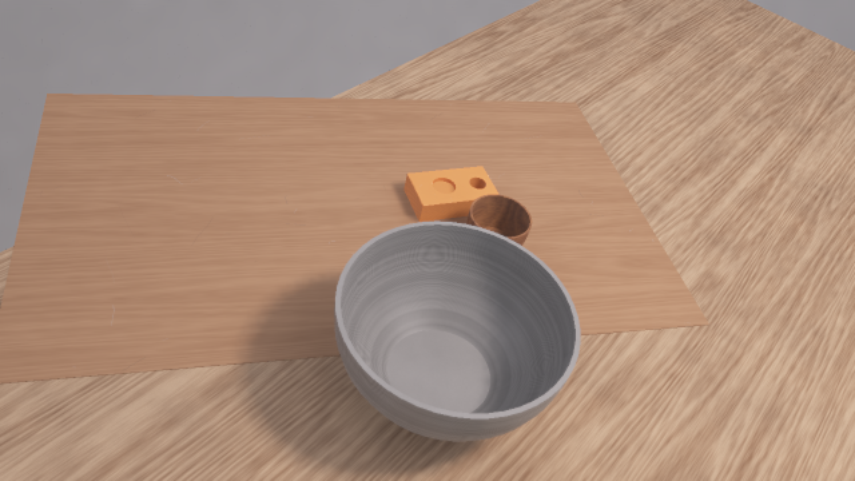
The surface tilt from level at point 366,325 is 48°.
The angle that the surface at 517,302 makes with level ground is 63°.
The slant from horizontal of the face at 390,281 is 60°.
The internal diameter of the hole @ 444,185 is 19 millimetres.
